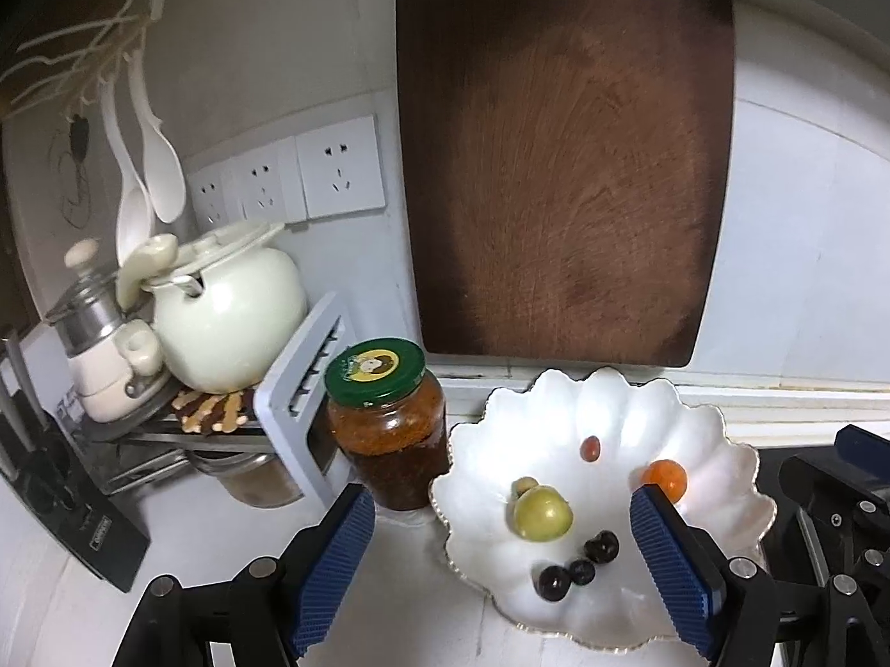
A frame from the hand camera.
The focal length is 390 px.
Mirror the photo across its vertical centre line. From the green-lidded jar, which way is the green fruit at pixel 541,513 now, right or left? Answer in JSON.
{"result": "left"}
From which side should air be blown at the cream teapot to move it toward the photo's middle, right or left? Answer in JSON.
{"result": "left"}
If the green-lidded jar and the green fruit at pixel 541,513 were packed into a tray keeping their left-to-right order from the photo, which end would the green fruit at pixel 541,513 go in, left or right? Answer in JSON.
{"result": "right"}
